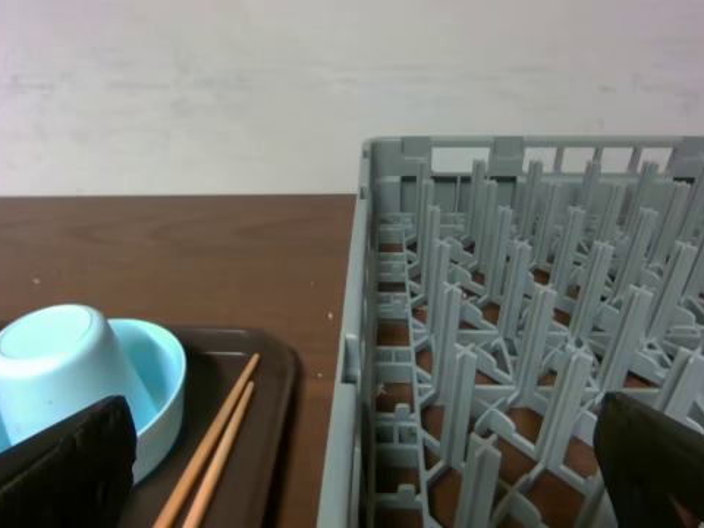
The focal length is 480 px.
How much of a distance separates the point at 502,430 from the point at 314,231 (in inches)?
12.39

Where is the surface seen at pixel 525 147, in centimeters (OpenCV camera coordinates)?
(17.6, -11.8, 47.8)

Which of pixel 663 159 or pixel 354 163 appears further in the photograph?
pixel 354 163

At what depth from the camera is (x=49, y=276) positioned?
1.509 ft

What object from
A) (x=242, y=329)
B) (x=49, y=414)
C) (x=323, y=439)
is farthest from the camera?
(x=242, y=329)

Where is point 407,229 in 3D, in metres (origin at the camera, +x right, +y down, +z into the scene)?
(0.057, -0.036, 0.495)

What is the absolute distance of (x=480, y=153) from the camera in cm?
51.1

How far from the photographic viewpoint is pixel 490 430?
0.28 m

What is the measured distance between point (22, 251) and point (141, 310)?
20.1 centimetres

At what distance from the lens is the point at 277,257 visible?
18.97 inches

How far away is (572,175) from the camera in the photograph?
48.5cm

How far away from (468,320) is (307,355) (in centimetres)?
12.6

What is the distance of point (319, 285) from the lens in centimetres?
43.9

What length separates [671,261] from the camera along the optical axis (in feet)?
1.02

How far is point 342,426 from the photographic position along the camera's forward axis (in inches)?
6.90

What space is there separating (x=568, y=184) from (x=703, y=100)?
233 mm

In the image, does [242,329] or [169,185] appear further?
[169,185]
